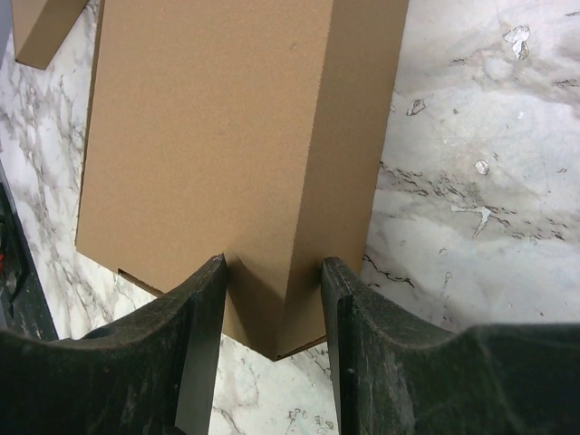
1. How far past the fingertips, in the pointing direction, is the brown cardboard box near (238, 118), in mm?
45 millimetres
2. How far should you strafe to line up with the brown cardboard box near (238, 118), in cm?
left 1.4 centimetres
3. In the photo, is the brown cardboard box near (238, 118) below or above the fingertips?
above
